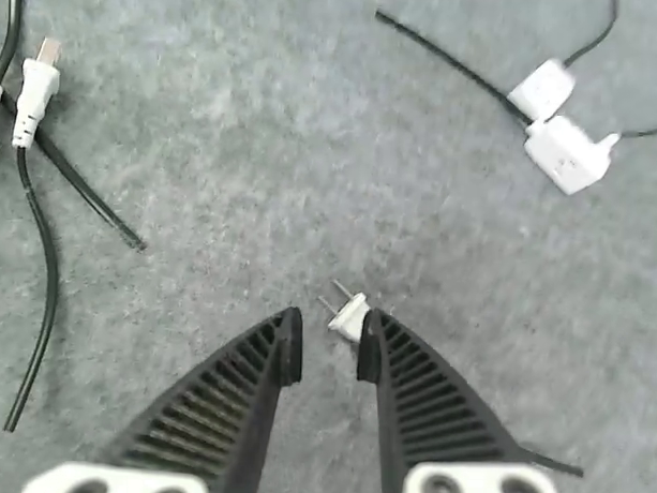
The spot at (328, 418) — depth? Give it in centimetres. About 25.0 cm
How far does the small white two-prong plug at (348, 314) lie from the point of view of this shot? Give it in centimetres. About 25.6 cm
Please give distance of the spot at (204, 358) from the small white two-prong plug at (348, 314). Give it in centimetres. About 7.6 cm
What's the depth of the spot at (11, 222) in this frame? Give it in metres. About 0.226 m
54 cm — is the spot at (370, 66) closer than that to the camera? Yes
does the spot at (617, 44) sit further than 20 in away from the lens No
